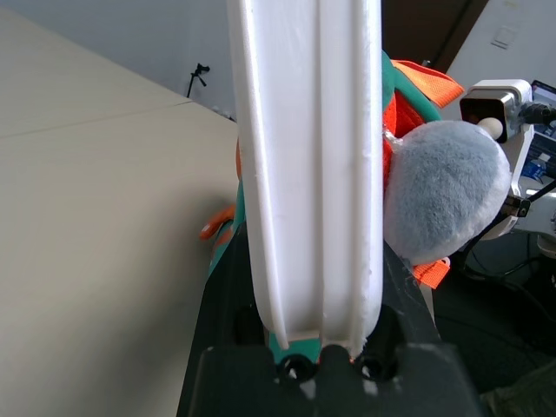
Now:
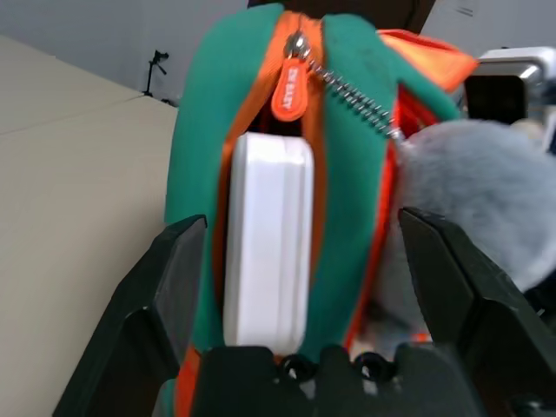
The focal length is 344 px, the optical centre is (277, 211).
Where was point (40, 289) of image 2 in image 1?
[116, 241]
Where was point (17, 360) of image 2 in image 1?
[103, 286]
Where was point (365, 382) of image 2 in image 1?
on the gripper
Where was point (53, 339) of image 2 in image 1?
[126, 277]
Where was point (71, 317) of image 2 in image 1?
[138, 264]
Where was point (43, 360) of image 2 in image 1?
[120, 289]
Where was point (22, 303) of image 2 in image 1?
[104, 249]
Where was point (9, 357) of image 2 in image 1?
[98, 283]
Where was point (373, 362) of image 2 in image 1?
on the gripper
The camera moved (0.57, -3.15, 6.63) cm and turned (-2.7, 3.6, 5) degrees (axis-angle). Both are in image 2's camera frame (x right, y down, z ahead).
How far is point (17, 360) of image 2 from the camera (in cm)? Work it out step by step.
In image 1: (103, 286)
Lens distortion: small
Without the rotation = (103, 286) rotated by (2.7, -3.6, -5) degrees = (84, 288)
Parallax in y = 288 − 360 = -72 px
Pixels from centre = 288 − 211 = 77 px
Depth = (focal length × move down − pixels from centre × move ahead) / parallax = (344 × (-3.15) − 77 × 6.63) / (-72) = (-1083.6 − 510.51) / (-72) = -1594.11 / (-72) = 22.1 cm
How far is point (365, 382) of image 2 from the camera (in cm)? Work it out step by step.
In image 1: it moves with the camera, so can't triangulate
Depth ≈ 5.6 cm
